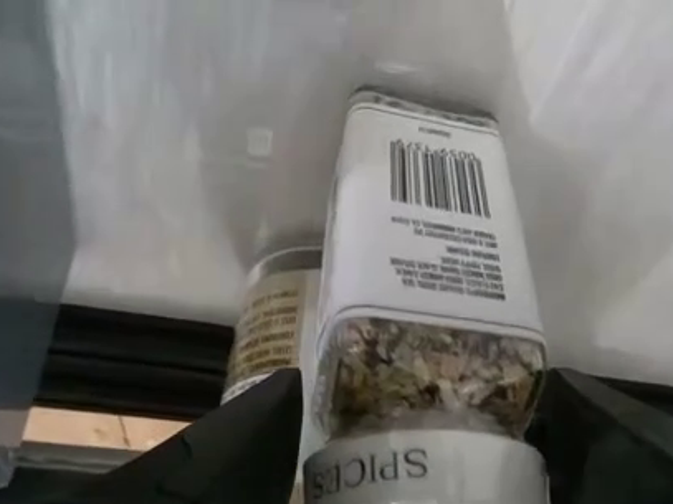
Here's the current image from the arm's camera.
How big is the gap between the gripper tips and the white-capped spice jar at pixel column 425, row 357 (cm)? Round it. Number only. 2
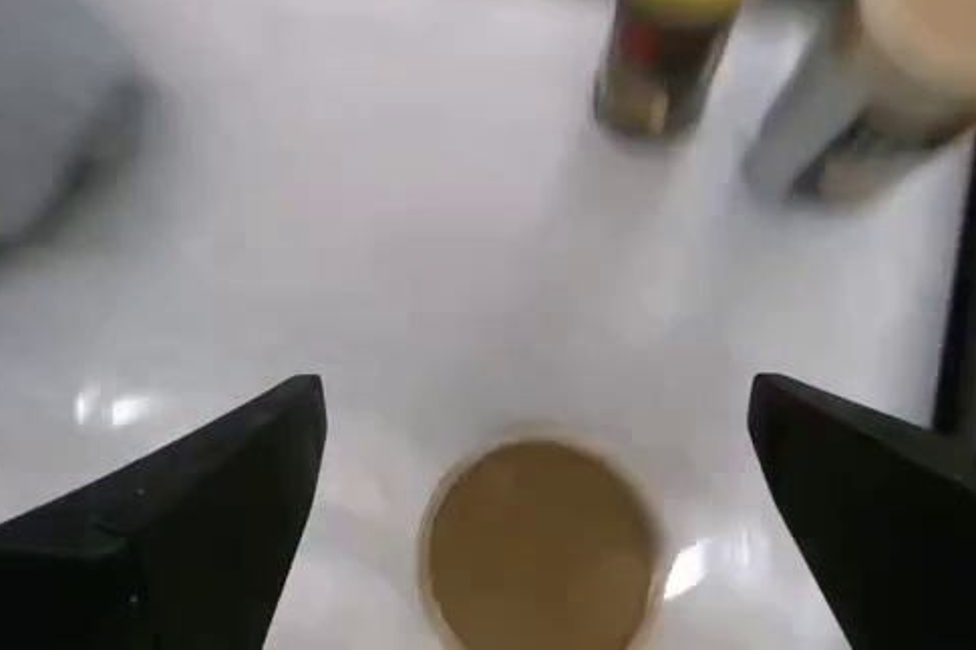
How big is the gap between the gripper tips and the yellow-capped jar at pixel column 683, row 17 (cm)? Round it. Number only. 14
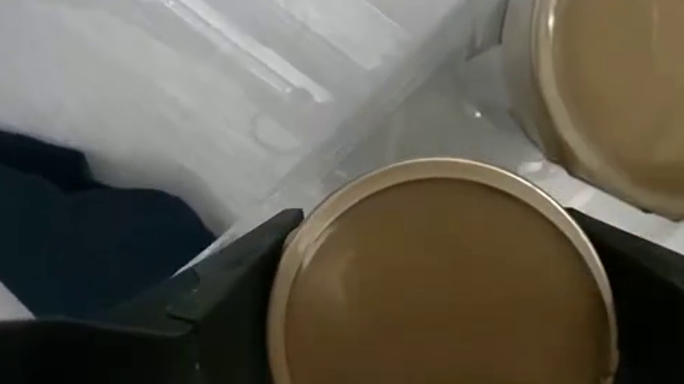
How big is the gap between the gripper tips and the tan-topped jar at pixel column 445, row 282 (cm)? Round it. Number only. 3
